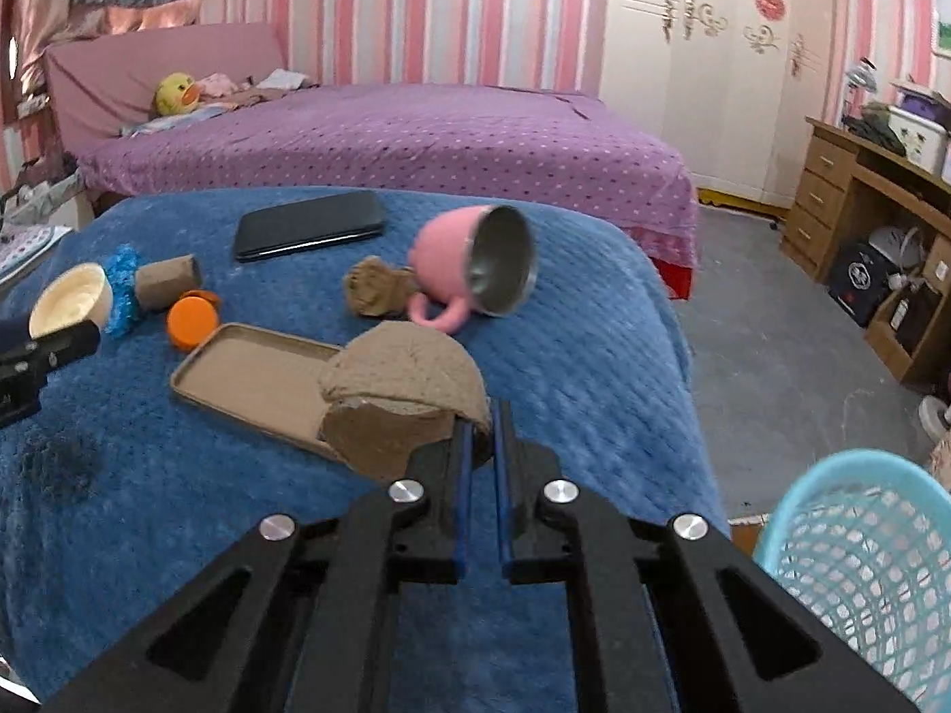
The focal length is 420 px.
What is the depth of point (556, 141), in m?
0.949
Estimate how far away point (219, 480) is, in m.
0.169
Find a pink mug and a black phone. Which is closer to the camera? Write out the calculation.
Pink mug: pixel (454, 263), depth ≈ 26.7 cm
Black phone: pixel (344, 217), depth ≈ 39.3 cm
Compare the depths: 26.7 < 39.3
Closer to the camera: pink mug
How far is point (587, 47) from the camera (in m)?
2.387
